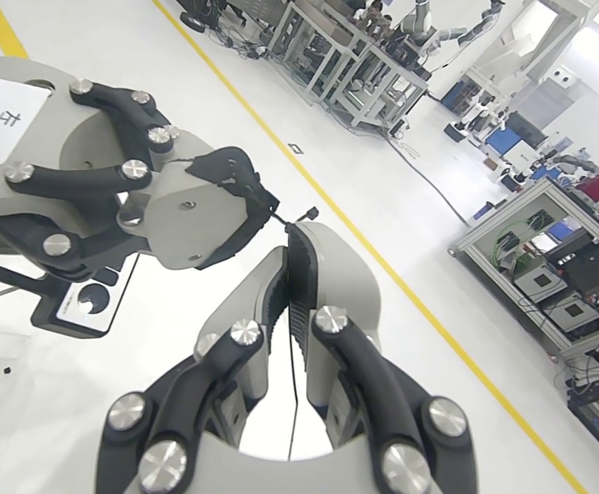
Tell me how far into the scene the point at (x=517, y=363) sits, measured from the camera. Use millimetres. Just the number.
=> 2332
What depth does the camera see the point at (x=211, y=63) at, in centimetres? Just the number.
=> 269.1
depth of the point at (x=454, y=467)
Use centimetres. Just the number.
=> 6.2
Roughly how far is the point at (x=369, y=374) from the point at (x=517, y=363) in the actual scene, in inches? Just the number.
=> 111.6
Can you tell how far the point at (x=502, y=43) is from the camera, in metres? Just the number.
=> 5.302
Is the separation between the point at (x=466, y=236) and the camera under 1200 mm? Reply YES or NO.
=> NO
